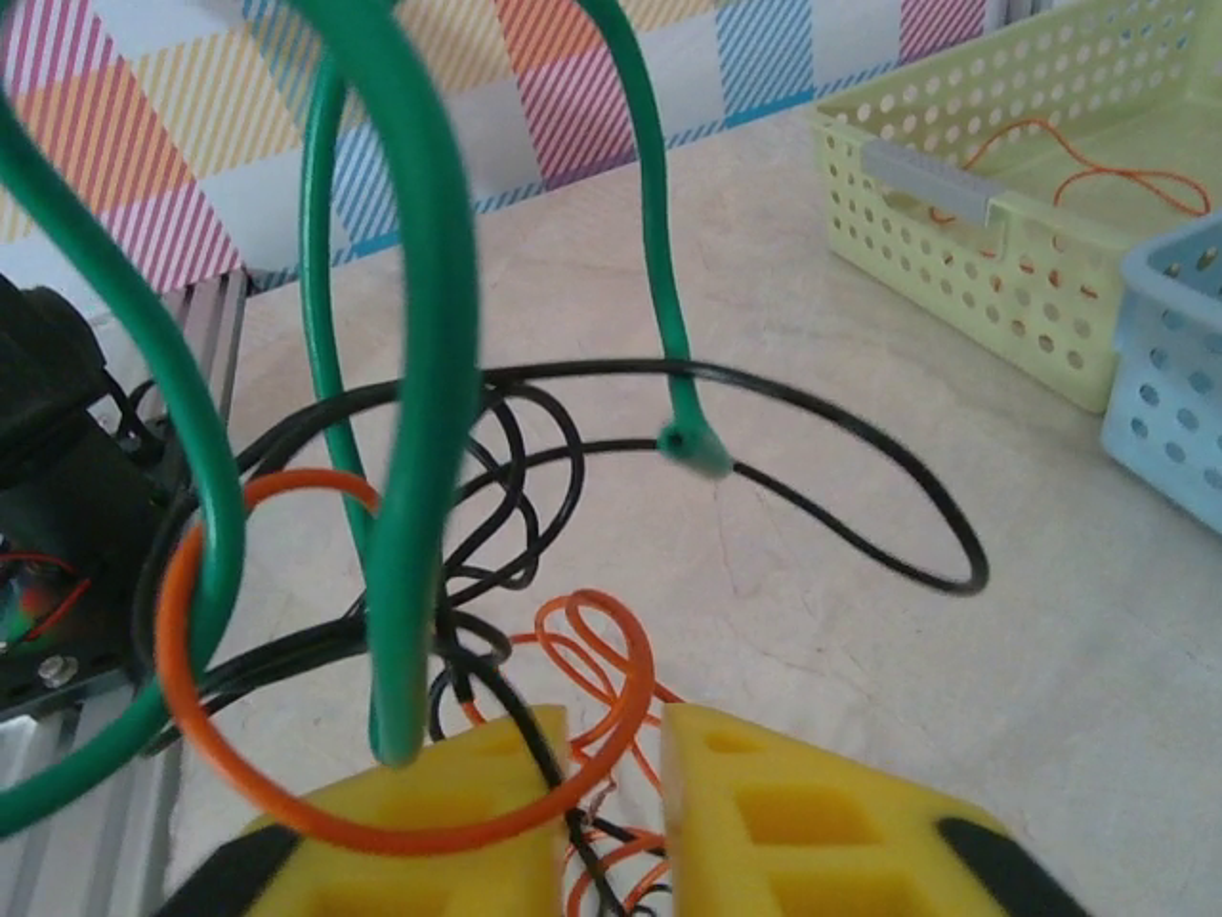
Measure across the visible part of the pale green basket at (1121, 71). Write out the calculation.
Actual size ≈ 17.8 cm
Opposite edges: (827, 206), (1169, 206)
Size in pixels = 1169 - 827 = 342 px
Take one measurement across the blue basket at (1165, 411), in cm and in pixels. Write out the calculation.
Actual size ≈ 8.8 cm
Opposite edges: (1161, 237), (1161, 491)
Size in pixels = 491 - 237 = 254 px
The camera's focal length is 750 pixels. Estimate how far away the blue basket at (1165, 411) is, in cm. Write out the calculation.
Distance from the camera = focal length × actual size / size in pixels = 750 × 8.8 / 254 = 26.0 cm
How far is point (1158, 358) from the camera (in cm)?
24.3
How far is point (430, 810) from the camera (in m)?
0.070
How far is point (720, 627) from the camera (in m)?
0.272
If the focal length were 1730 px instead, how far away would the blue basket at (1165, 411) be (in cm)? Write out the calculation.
Distance from the camera = focal length × actual size / size in pixels = 1730 × 8.8 / 254 = 59.9 cm
